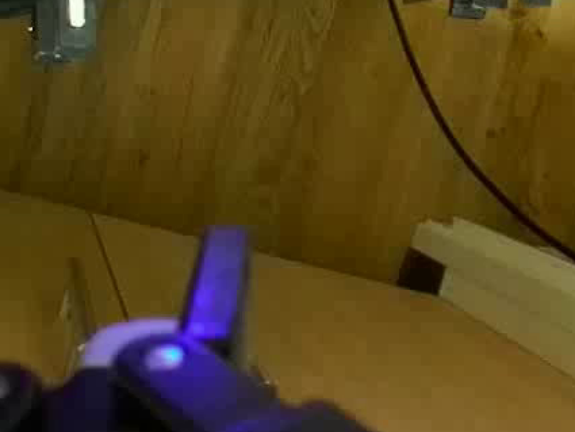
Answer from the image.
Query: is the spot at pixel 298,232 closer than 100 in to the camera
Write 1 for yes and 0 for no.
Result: 1
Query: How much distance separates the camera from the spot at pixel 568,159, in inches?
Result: It's about 53.9 in away.
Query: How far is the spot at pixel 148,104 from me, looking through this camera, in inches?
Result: About 47.6 in.
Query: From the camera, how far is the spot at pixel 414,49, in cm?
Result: Depth: 129.1 cm.
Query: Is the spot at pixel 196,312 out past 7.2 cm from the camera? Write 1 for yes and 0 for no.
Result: 1
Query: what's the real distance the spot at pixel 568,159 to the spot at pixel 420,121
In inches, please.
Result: Looks like 9.3 in.
